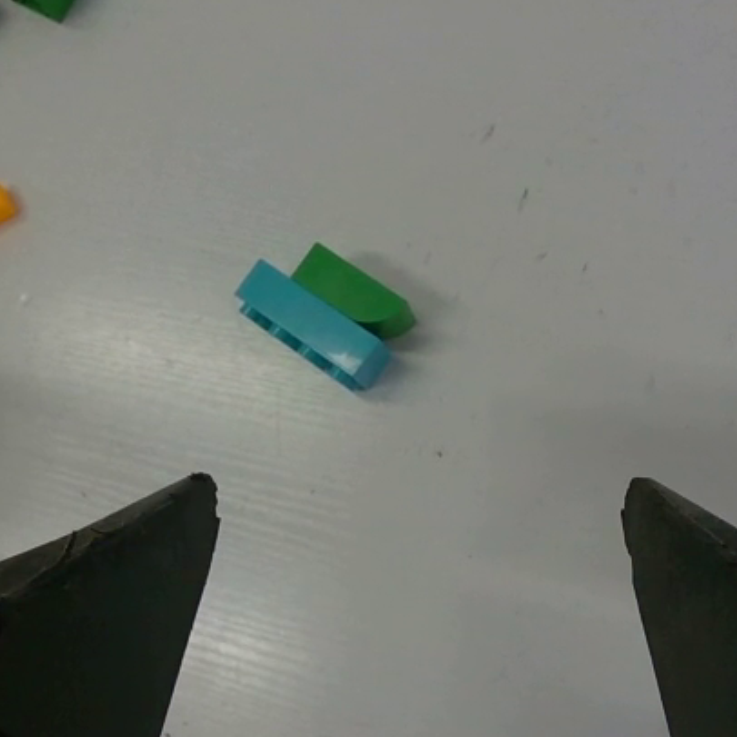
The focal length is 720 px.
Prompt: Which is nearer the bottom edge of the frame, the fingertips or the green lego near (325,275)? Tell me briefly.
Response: The fingertips are nearer the bottom of the frame than the green lego near (325,275).

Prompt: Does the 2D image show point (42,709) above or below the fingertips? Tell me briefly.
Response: In the 2D image, point (42,709) is below the fingertips.

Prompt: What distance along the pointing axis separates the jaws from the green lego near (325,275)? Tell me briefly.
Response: Around 149 mm to go.

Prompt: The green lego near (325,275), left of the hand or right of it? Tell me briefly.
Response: Left!

